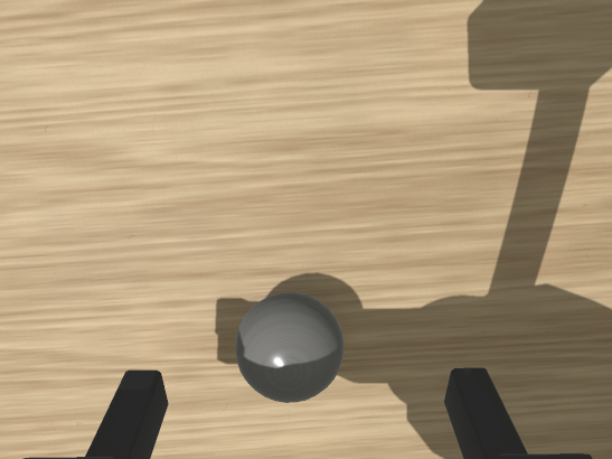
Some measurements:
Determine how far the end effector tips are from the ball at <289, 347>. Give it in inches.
Around 0.5 in, I'd say.

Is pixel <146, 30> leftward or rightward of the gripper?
It's left for pixel <146, 30>.

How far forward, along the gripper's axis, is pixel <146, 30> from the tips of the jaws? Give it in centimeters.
About 7.5 cm.

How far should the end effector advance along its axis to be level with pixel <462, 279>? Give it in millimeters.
51 mm along the approach axis.

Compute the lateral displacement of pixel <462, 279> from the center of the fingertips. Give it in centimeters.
It comes to 6.3 cm to the right.

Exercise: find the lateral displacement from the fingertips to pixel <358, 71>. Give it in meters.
Close to 0.019 m to the right.

